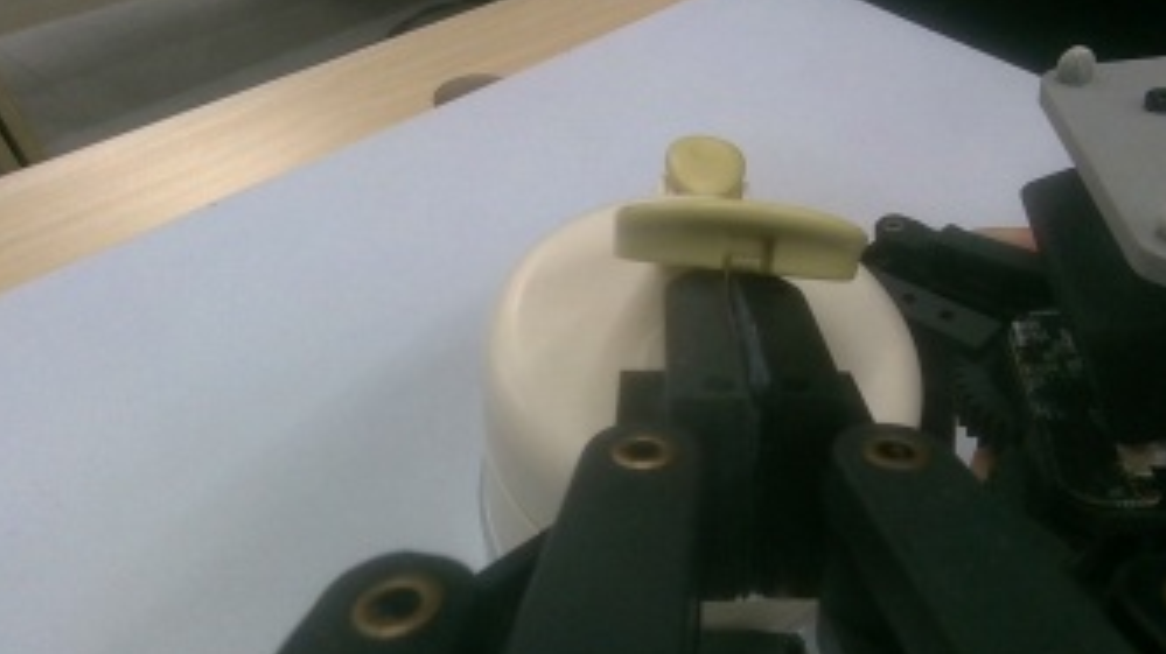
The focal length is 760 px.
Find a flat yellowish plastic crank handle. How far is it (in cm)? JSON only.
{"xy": [744, 232], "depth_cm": 10.2}
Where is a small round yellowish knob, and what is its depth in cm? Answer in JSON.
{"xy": [702, 166], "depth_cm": 17.3}
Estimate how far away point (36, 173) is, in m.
0.344
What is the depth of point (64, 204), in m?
0.332
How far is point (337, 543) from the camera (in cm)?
21.7
